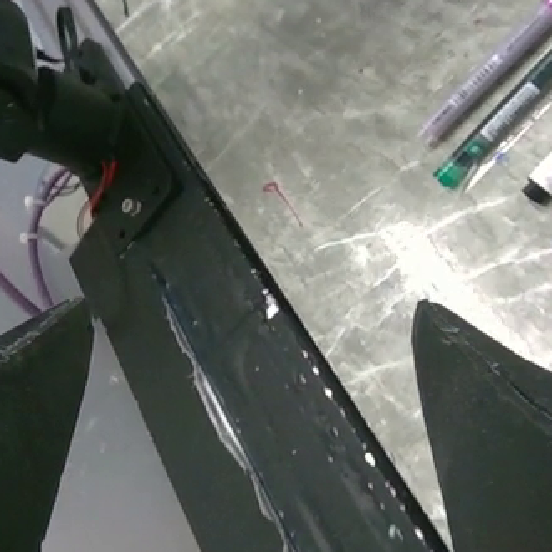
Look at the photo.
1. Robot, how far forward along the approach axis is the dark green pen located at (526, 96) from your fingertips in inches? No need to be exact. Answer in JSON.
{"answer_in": 6}
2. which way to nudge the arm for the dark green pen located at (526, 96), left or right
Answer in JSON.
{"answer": "right"}
